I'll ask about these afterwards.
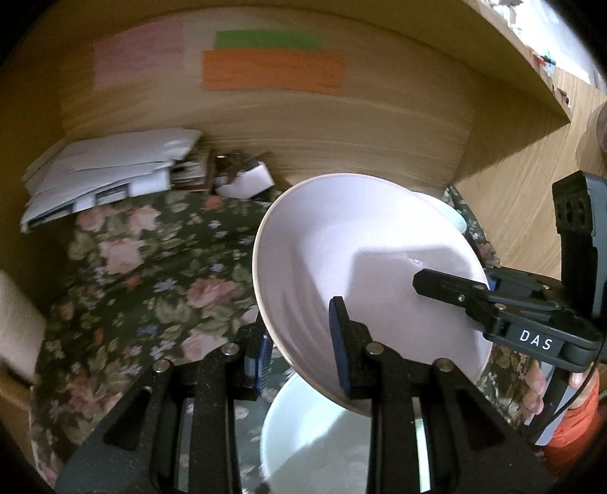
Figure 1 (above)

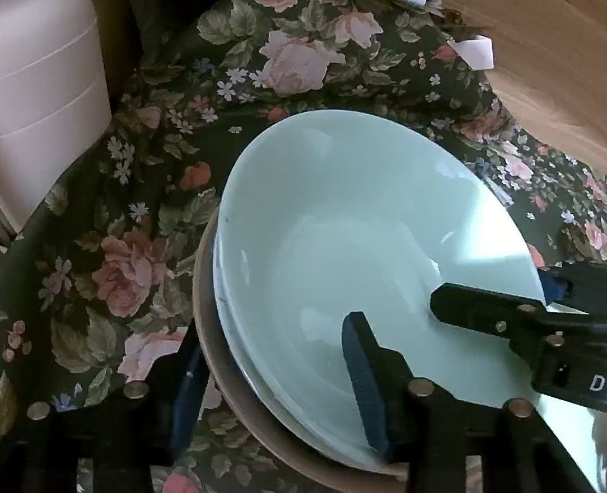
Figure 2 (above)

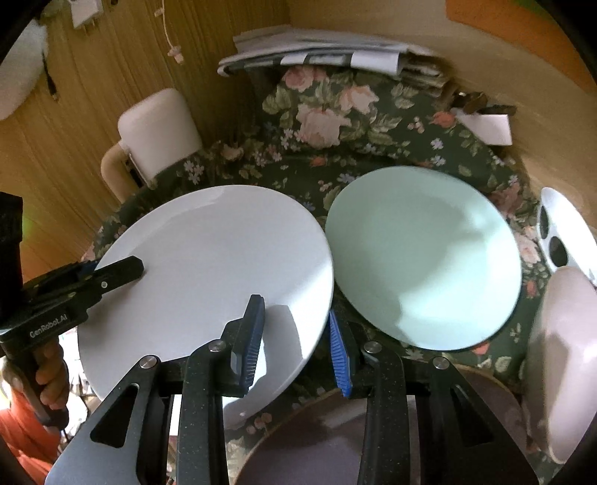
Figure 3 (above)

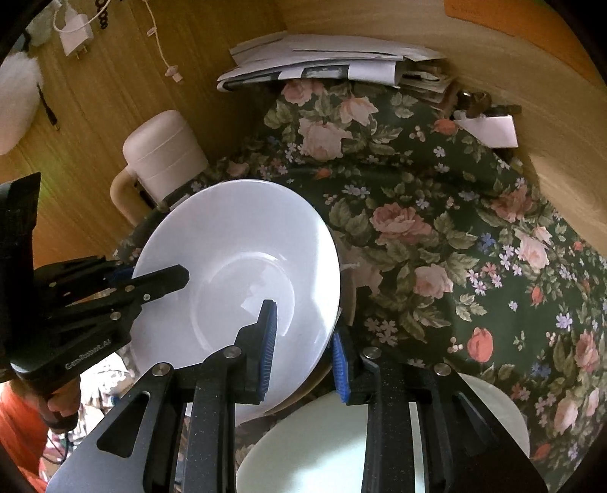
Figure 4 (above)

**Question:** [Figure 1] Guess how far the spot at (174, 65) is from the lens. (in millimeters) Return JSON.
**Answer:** {"result_mm": 206}

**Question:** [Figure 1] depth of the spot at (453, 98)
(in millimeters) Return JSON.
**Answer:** {"result_mm": 316}

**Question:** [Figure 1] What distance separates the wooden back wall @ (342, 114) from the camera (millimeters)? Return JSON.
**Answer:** {"result_mm": 322}

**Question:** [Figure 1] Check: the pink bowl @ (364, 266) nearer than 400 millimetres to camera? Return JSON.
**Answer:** {"result": true}

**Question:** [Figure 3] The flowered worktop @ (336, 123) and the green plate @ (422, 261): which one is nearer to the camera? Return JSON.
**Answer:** {"result": "green plate"}

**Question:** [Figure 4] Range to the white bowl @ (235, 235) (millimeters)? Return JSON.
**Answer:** {"result_mm": 167}

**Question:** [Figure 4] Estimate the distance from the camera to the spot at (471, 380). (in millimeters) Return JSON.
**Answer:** {"result_mm": 94}

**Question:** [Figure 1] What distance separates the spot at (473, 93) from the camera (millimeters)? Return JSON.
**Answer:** {"result_mm": 306}

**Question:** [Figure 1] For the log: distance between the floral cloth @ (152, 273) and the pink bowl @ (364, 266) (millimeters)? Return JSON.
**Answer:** {"result_mm": 258}

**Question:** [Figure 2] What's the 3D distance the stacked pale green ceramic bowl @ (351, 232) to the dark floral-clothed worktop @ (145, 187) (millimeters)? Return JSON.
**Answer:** {"result_mm": 127}

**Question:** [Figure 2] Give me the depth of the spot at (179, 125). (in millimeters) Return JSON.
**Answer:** {"result_mm": 237}

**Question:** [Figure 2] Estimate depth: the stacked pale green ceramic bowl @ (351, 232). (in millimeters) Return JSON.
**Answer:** {"result_mm": 165}

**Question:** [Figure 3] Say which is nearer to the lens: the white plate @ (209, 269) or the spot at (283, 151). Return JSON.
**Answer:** {"result": "white plate @ (209, 269)"}

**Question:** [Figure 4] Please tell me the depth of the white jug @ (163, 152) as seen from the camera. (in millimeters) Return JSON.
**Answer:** {"result_mm": 194}

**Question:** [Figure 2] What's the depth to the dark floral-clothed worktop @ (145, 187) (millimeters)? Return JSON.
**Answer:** {"result_mm": 193}

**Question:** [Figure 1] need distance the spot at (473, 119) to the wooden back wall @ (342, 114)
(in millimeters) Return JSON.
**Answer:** {"result_mm": 320}

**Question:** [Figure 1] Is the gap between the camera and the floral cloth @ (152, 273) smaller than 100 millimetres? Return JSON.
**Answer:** {"result": false}

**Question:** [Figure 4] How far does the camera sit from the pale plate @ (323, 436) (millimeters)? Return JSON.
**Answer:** {"result_mm": 108}

